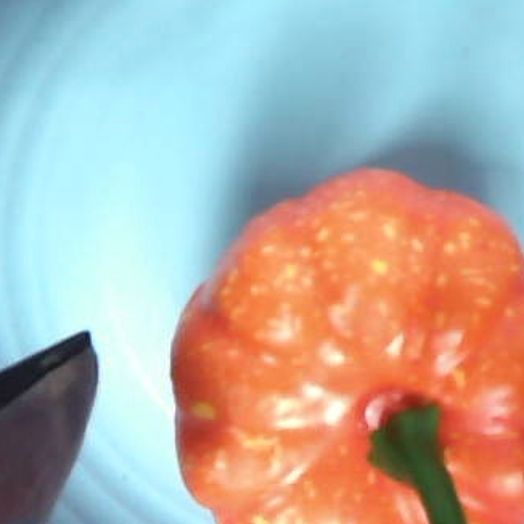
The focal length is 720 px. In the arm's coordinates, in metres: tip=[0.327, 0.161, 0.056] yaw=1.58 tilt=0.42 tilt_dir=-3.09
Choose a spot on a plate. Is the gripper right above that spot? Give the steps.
Plate: pixel (206, 21)
Where the gripper would land: (353, 351)
Error right in the picture ≈ -0.037 m
Error up in the picture ≈ 0.072 m
Picture right, in the arm's axes = (cos(yaw), sin(yaw)) = (cos(1.58), sin(1.58)) = (-0.009, 1.000)
Picture up, in the arm's axes = (-sin(yaw), cos(yaw)) = (-1.000, -0.009)
Move = error right · picture right + error up · picture up = -0.037 · (-0.009, 1.000) + 0.072 · (-1.000, -0.009) = (-0.072, -0.038) m
Goal = tip + move = (0.327, 0.161) + (-0.072, -0.038) = (0.255, 0.123) m
Length of the move = √((-0.072)² + (-0.038)²) = 0.081 m
Lined up (within 0.02 m)? 0.081 ≥ 0.02, so no
